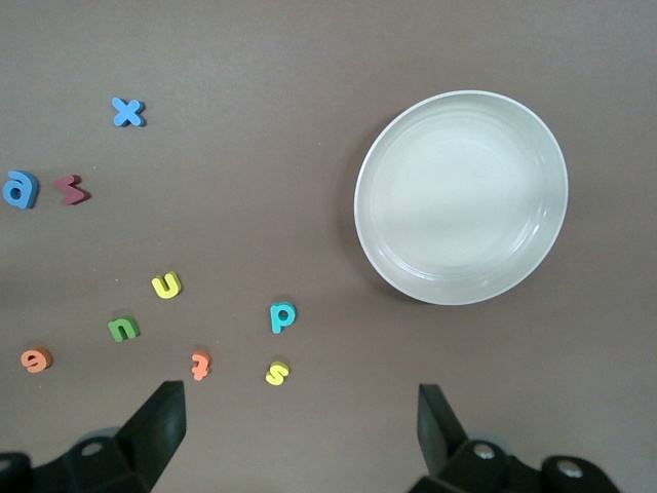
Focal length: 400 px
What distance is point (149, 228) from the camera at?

39.2 centimetres

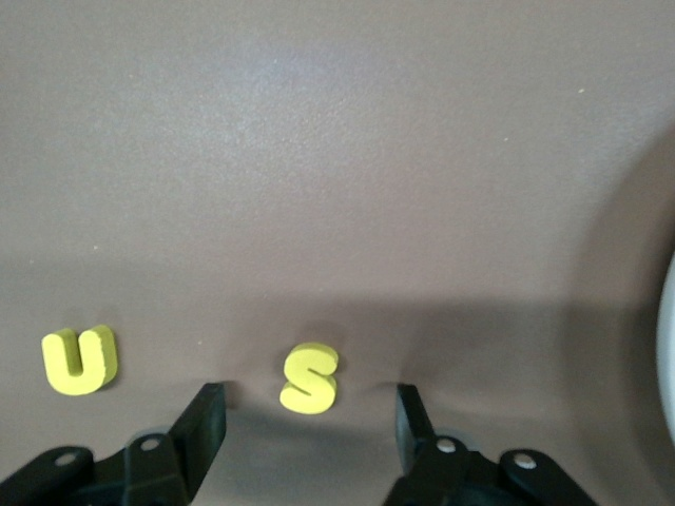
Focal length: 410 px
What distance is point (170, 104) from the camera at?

15.1 centimetres

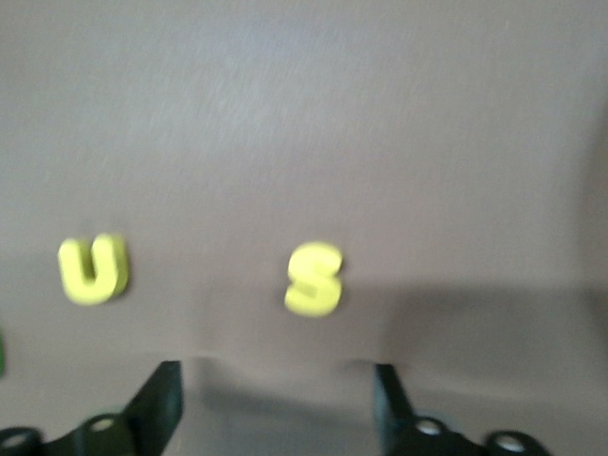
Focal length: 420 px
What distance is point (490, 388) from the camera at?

15.1 centimetres

